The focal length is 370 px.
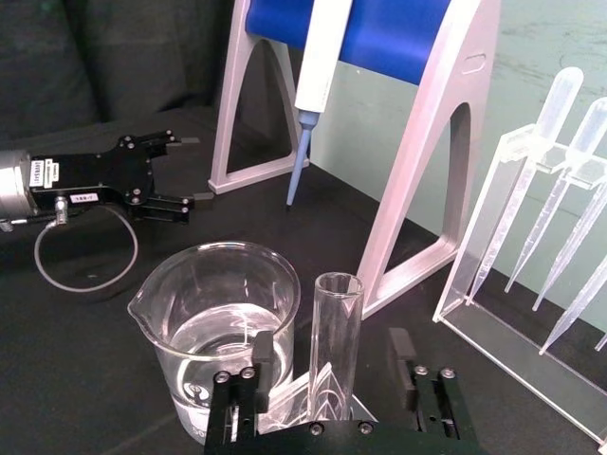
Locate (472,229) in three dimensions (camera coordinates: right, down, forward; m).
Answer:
(0.134, 0.001, 0.294)

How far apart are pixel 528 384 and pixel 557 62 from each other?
1.589ft

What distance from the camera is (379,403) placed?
0.970 feet

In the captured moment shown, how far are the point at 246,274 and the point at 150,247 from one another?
0.704 feet

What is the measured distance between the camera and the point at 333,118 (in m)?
0.939

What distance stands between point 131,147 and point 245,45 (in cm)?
19.0

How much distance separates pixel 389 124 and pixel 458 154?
513 millimetres

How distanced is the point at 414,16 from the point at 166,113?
61.8cm

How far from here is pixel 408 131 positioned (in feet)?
0.916

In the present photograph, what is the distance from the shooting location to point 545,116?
0.239m

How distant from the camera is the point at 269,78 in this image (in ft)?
2.914

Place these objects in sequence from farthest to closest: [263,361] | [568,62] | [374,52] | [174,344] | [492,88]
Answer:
[492,88], [568,62], [374,52], [174,344], [263,361]

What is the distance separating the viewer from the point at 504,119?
63.2cm

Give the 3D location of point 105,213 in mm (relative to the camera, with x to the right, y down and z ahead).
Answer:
(-251, -18, 473)

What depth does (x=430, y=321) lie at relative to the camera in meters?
0.359

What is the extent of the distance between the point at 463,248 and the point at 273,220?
253 mm

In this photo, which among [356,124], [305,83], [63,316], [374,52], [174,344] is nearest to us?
[174,344]

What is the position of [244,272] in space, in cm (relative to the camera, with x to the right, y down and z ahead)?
(-4.2, 3.1, 26.5)

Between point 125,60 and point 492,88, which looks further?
point 125,60

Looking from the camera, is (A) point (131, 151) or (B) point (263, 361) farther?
(A) point (131, 151)

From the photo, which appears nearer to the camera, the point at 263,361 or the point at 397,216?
the point at 263,361

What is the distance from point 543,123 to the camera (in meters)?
0.241

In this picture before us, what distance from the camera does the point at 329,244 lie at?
18.04 inches
